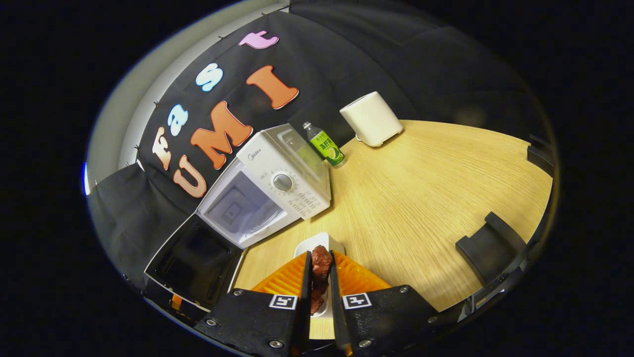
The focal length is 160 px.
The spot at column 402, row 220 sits 21.4 centimeters from the camera.
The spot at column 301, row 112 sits 70.5 centimeters from the camera.
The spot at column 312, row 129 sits 54.3 centimeters from the camera.
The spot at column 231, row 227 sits 52.6 centimeters from the camera.
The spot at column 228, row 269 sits 38.2 centimeters from the camera.
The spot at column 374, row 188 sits 33.1 centimeters from the camera.
